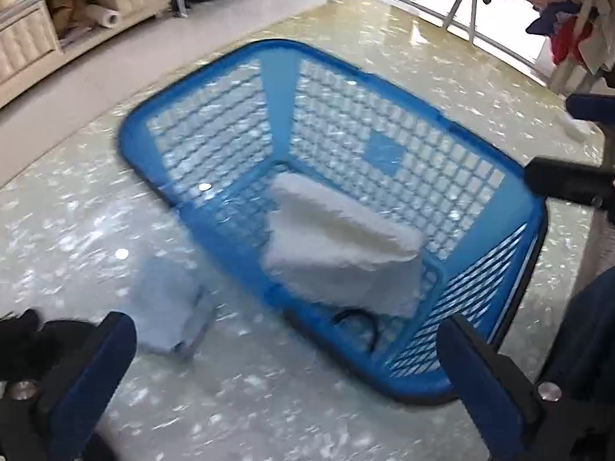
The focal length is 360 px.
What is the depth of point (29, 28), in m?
1.015
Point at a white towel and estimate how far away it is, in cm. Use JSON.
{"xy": [331, 249], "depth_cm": 25.2}
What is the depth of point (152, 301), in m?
0.280
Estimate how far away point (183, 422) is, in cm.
23.0
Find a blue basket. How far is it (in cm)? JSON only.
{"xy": [273, 107], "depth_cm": 32.3}
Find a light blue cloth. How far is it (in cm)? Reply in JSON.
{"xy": [170, 308], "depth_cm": 27.6}
